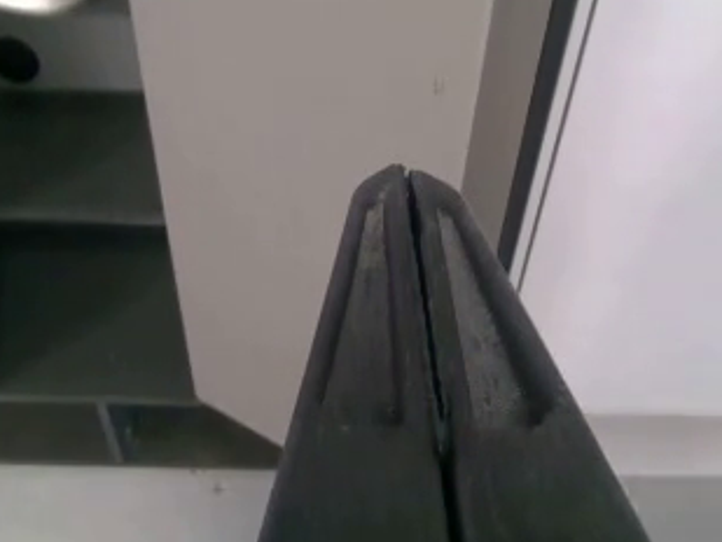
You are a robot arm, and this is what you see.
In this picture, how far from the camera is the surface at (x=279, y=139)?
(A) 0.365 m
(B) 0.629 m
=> (A) 0.365 m
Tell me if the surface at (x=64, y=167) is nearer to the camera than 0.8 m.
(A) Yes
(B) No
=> (A) Yes
